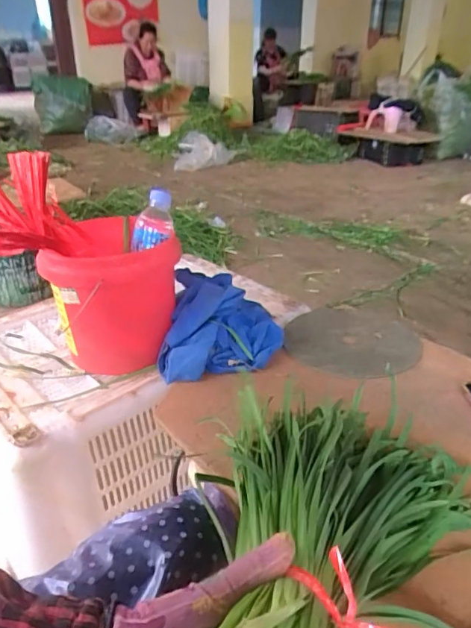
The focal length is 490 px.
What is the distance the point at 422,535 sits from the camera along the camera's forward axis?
18.09 inches

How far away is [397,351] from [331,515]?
0.434 metres

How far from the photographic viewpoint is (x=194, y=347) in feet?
2.387

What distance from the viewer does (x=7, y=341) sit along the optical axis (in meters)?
0.849

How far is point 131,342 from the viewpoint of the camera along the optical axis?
719 millimetres

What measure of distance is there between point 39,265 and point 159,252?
168 millimetres

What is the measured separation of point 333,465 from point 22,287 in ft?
5.124

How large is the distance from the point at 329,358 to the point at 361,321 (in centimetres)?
13.7

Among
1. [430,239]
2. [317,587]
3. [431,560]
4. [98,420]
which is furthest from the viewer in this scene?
[430,239]

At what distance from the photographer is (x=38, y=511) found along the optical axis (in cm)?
65.1

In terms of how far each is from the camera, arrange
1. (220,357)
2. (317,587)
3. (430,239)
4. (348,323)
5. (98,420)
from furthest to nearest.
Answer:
(430,239)
(348,323)
(220,357)
(98,420)
(317,587)

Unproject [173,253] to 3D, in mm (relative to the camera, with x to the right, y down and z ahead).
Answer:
(-91, -87, 715)

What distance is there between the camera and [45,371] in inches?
30.16

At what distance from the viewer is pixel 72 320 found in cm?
70.7

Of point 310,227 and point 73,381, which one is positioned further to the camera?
point 310,227

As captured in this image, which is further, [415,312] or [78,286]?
[415,312]

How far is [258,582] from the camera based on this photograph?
1.000 ft

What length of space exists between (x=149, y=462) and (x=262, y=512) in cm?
38.5

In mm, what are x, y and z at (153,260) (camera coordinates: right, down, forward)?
(-114, -74, 676)

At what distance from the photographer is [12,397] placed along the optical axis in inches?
27.08

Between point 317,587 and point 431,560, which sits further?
point 431,560

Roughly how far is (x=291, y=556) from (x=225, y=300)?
1.540 feet

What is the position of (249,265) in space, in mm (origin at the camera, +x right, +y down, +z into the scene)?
(59, -210, 2125)
